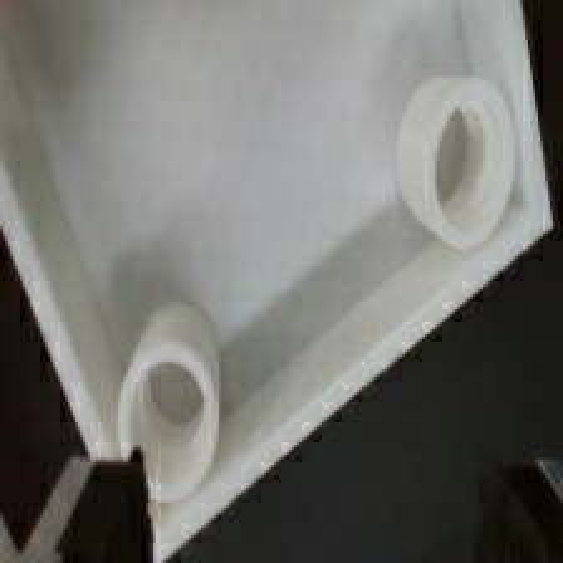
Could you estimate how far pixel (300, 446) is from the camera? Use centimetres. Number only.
17.5
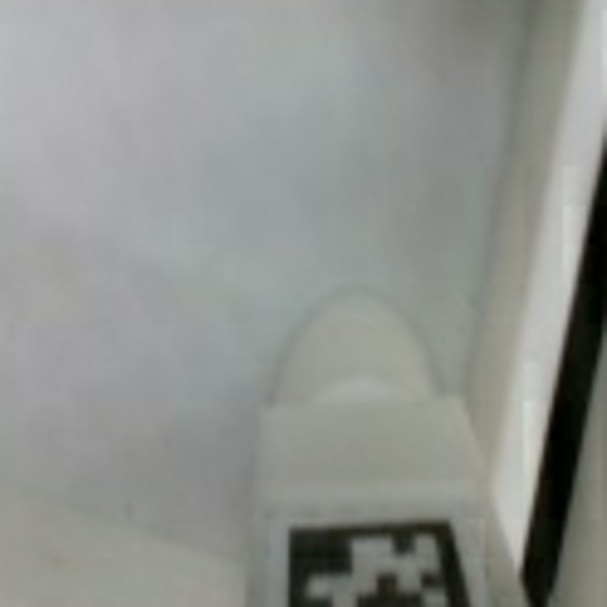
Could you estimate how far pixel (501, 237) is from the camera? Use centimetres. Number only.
13.9
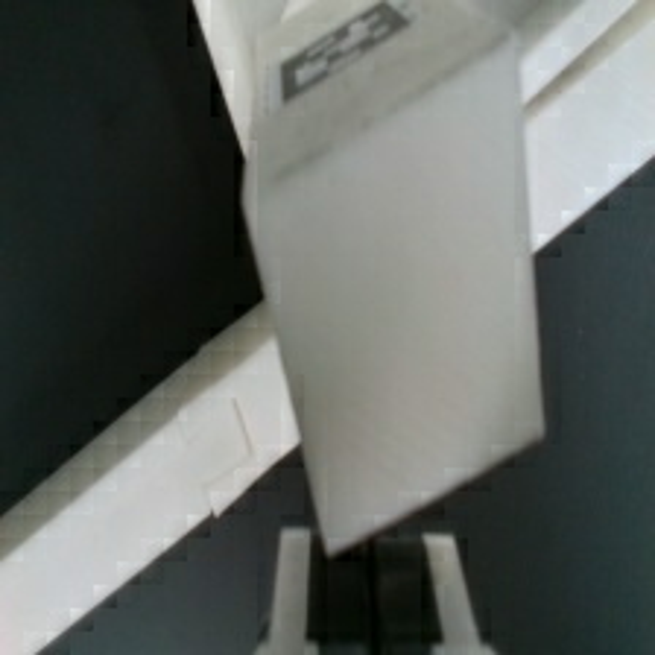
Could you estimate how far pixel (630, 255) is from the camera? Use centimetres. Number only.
16.6
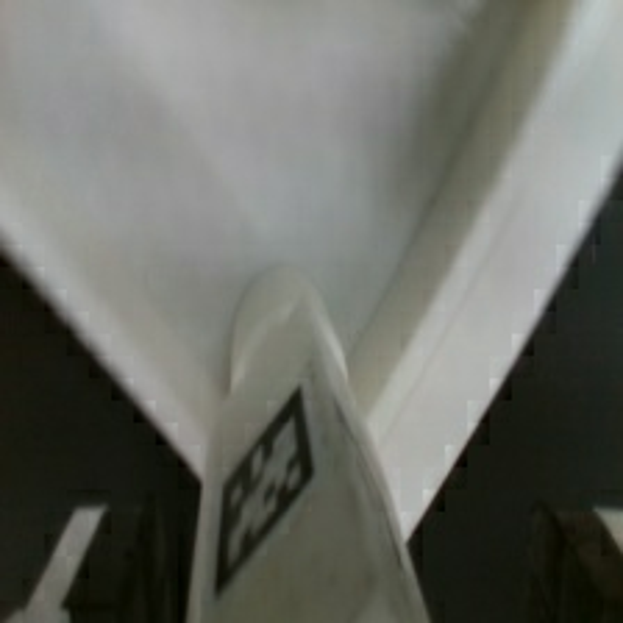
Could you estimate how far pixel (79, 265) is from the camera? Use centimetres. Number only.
13.1
